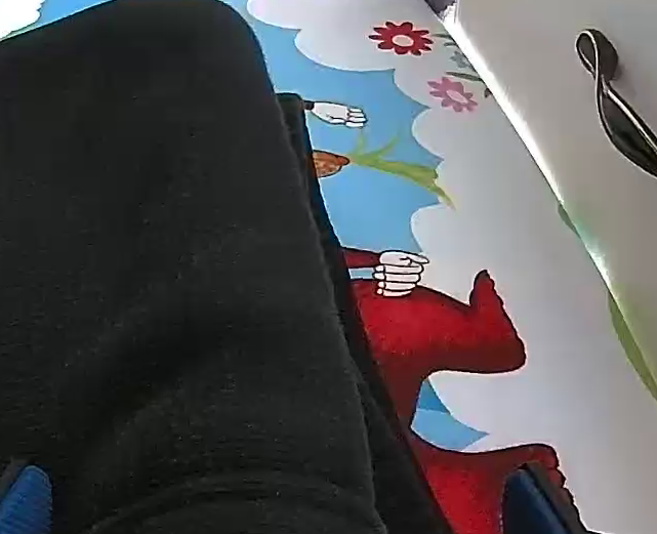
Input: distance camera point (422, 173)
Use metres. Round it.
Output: 0.26 m
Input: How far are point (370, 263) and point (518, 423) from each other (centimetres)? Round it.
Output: 8 cm
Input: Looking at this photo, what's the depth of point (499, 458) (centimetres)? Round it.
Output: 17 cm
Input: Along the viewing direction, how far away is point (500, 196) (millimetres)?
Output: 252 mm
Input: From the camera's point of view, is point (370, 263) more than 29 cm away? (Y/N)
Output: N
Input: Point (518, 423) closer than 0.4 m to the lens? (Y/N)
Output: Y
